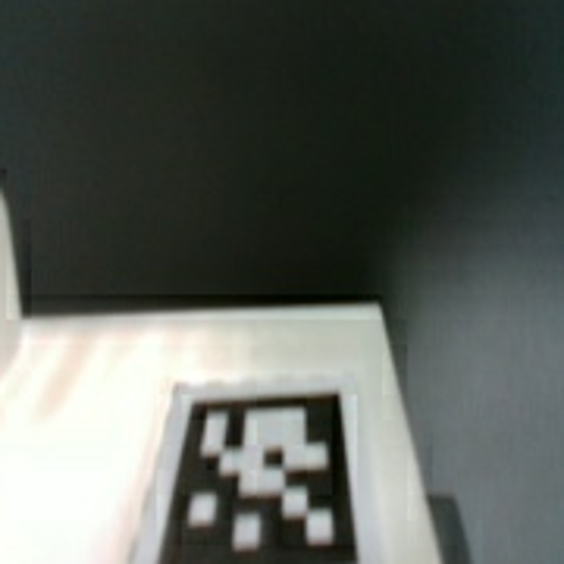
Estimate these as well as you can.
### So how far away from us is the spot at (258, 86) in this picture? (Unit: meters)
0.083 m

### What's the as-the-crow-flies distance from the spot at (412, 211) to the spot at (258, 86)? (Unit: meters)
0.030 m

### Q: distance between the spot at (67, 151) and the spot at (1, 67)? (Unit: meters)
0.012 m

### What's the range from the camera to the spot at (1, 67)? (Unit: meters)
0.082 m

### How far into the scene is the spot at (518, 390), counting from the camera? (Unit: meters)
0.095 m

